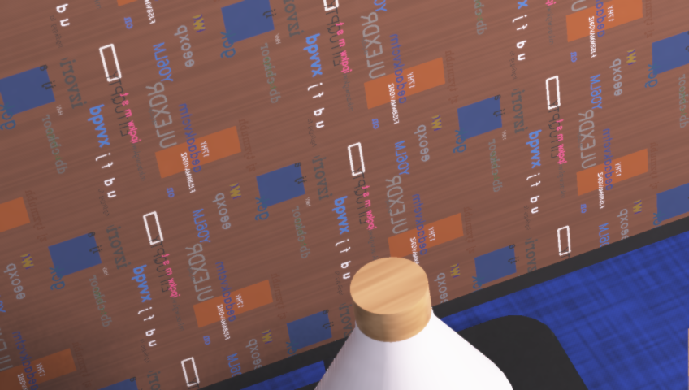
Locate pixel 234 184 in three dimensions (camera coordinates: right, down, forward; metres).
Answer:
(-0.049, -0.005, 0.967)

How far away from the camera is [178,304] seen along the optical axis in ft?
3.288

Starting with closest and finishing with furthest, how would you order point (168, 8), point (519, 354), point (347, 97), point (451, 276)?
point (168, 8), point (347, 97), point (451, 276), point (519, 354)

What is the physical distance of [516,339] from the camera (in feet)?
3.959

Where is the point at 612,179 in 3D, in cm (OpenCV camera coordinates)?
(13.0, -0.7, 105.0)

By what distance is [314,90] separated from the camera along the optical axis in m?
0.948

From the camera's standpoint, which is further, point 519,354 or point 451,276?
point 519,354

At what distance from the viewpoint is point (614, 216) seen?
42.02 inches

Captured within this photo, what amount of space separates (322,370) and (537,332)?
0.123 meters

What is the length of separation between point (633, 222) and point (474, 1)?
0.183 metres

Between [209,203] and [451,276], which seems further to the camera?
[451,276]

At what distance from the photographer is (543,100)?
1000 millimetres

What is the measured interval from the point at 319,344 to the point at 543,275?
0.118 metres

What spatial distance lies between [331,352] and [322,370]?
0.163 meters

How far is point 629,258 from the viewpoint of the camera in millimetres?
1254

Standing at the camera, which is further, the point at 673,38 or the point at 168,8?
the point at 673,38

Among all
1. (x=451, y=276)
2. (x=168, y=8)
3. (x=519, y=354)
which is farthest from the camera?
(x=519, y=354)

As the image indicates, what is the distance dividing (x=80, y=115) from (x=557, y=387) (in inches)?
14.77

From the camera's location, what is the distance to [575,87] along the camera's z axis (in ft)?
3.287

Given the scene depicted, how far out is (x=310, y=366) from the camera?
122.4 centimetres

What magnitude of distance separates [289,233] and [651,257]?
32.6 centimetres

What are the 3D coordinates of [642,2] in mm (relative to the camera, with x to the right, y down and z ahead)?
(135, -87, 982)

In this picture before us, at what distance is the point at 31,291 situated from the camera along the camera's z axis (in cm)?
96.6
